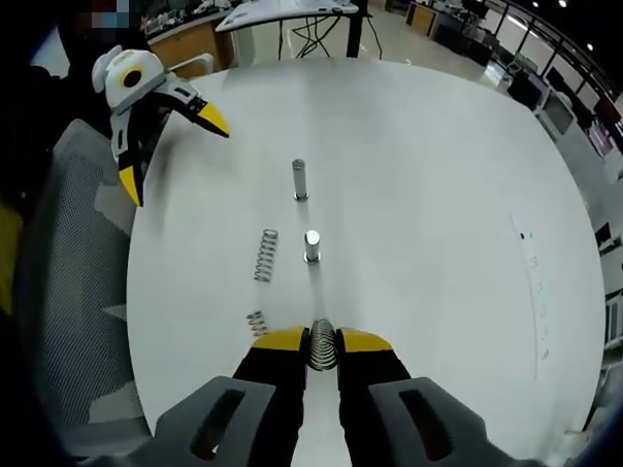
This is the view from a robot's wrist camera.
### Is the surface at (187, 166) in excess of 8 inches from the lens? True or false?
True.

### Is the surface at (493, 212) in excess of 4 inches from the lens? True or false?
True.

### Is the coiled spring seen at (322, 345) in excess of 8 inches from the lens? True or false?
False.

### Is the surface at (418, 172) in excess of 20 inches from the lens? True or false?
False.

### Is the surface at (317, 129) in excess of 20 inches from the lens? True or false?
False.

